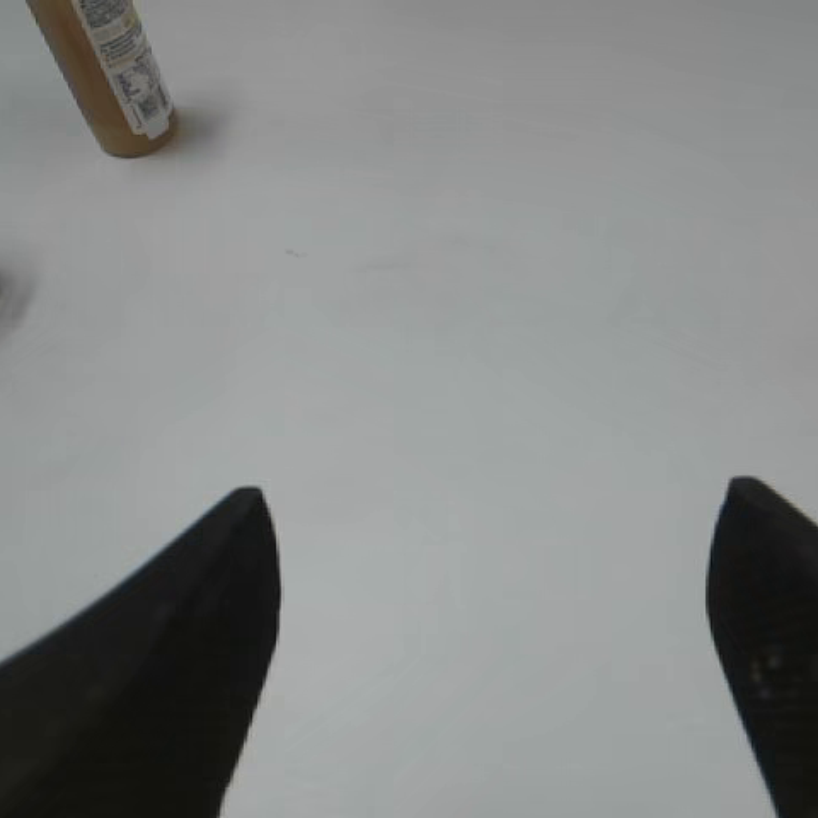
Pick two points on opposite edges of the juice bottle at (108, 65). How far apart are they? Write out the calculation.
Actual size ≈ 5.0 cm
Endpoints: (69, 86), (148, 46)
Apparent size = √((148 − 69)² + (86 − 46)²) = 89 px
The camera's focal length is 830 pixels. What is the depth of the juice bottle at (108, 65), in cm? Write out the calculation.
Depth = focal length × actual size / apparent size = 830 × 5.0 / 89 = 46.6 cm
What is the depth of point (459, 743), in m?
0.307
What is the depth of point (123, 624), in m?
0.082
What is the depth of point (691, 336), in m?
0.414
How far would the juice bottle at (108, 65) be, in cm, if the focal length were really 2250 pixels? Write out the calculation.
Depth = focal length × actual size / apparent size = 2250 × 5.0 / 89 = 126.4 cm
